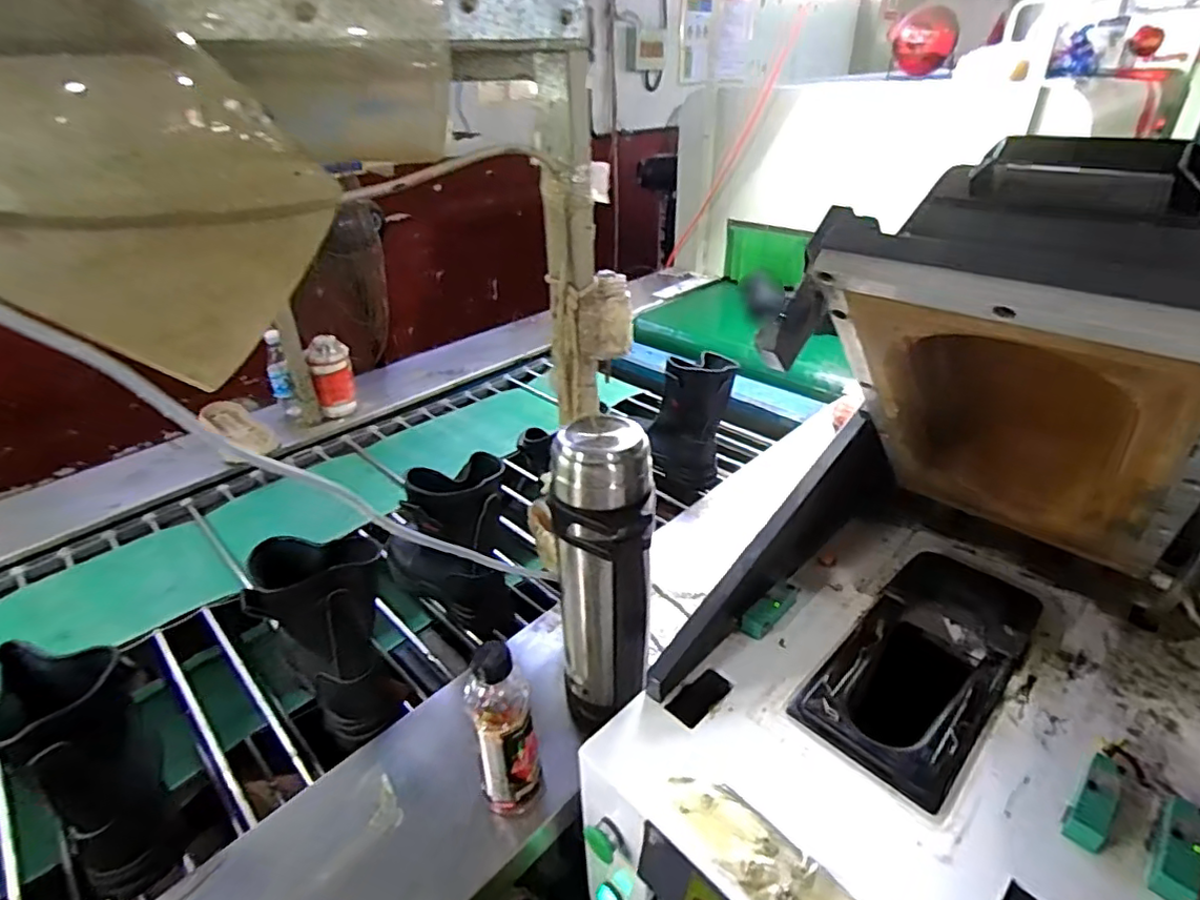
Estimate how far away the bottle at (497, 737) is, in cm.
66.7
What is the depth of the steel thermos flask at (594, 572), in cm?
70.1
